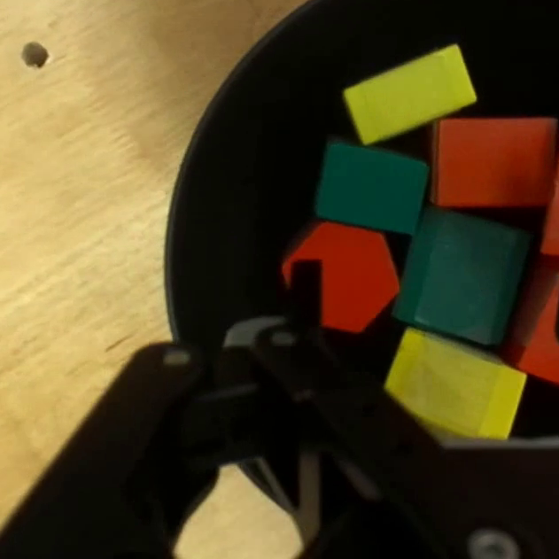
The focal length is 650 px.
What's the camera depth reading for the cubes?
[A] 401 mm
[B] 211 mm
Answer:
[B]
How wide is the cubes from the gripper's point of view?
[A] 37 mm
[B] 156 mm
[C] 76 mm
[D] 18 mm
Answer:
[A]
